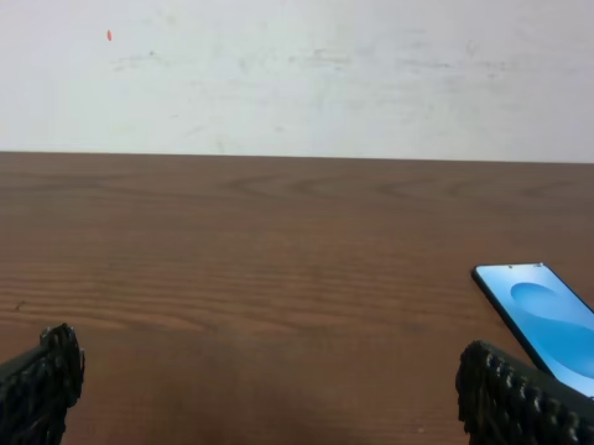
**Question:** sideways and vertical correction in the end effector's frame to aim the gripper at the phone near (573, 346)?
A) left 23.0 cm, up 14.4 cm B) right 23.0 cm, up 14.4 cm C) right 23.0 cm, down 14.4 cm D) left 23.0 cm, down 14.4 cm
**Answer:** C)

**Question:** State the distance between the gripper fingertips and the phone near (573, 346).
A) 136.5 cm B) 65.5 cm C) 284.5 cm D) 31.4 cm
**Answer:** D)

